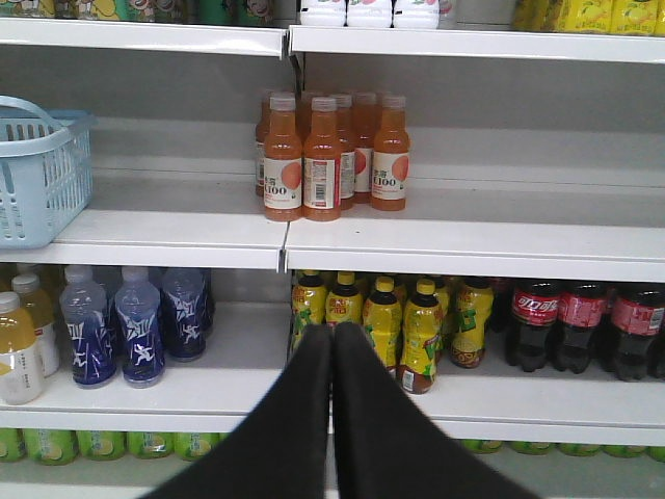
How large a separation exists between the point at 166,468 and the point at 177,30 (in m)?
0.852

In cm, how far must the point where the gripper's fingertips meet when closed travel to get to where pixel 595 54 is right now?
64.9

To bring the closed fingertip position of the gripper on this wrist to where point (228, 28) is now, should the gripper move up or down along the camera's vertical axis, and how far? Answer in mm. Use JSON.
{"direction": "up", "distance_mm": 285}

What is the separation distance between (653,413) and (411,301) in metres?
0.460

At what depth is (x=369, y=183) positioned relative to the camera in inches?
37.00

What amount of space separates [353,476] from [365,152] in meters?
0.863

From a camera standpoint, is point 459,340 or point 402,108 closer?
point 402,108

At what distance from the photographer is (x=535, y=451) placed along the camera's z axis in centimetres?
110.1

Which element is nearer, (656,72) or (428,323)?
(428,323)

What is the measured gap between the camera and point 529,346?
95.6cm

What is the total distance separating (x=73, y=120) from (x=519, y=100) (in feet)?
2.645

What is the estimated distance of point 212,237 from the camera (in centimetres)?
77.1

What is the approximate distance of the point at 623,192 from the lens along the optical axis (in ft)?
3.443

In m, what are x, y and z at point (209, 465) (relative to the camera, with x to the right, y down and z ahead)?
(-0.015, 0.029, 0.066)

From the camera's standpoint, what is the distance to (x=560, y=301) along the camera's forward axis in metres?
0.936

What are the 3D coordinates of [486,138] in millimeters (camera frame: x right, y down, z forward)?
(313, -193, 1030)

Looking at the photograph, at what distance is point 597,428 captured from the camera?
2.804 ft

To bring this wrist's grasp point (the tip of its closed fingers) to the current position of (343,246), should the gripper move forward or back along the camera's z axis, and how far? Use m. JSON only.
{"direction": "forward", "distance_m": 0.636}

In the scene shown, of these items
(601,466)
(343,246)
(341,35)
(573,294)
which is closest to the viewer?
(341,35)

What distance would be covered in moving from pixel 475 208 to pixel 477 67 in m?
0.276

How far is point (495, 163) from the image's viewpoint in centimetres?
104.6

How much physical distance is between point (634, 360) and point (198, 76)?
38.08 inches

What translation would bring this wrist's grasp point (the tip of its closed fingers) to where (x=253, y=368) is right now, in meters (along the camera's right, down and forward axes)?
(-0.144, 0.220, 0.843)

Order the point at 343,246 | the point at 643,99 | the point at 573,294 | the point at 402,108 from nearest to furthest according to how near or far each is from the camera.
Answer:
the point at 343,246
the point at 402,108
the point at 573,294
the point at 643,99

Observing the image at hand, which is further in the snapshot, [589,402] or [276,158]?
[589,402]

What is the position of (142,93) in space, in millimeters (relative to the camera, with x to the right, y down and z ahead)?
(-363, -276, 1003)

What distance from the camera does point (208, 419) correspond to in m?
0.851
